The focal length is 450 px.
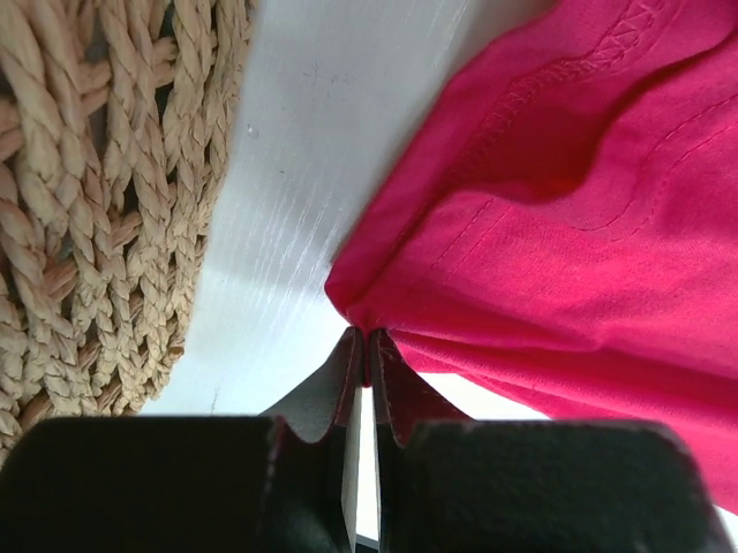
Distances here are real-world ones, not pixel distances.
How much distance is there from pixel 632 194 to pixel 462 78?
4.7cm

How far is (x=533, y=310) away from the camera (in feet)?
0.499

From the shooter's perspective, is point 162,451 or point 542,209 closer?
point 162,451

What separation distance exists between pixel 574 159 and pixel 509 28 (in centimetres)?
3.4

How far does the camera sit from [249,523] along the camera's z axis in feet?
0.094

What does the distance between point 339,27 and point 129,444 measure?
0.347 feet

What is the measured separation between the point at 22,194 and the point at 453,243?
4.24 inches

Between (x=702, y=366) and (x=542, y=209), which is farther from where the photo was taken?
(x=702, y=366)

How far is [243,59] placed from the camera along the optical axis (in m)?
0.110

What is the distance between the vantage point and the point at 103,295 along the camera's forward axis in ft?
0.306

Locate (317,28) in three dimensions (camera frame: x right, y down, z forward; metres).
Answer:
(-0.013, -0.062, 0.109)

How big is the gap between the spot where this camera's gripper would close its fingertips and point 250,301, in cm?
5.1

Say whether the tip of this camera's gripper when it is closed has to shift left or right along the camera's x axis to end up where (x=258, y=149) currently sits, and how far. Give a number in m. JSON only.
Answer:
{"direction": "left", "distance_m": 0.031}

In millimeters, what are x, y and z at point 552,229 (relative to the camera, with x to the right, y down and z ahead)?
(53, -16, 132)

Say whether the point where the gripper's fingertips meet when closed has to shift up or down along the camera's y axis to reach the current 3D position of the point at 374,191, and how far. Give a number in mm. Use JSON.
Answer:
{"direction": "up", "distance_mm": 44}

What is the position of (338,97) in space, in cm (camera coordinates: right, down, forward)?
(-0.9, -4.9, 11.9)

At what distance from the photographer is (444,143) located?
0.120 meters

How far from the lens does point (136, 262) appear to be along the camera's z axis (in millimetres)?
106

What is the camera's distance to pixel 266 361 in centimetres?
19.5

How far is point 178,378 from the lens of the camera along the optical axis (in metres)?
0.214

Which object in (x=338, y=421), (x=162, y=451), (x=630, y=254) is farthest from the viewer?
(x=630, y=254)

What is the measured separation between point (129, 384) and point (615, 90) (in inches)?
6.12

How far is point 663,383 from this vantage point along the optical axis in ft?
0.520

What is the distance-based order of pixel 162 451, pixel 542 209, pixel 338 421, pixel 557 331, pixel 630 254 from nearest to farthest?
1. pixel 162 451
2. pixel 338 421
3. pixel 542 209
4. pixel 630 254
5. pixel 557 331

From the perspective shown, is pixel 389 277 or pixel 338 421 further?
pixel 389 277

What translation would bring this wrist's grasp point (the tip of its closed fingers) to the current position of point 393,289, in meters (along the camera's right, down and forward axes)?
(0.009, -0.015, 0.005)

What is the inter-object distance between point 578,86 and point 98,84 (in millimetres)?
96
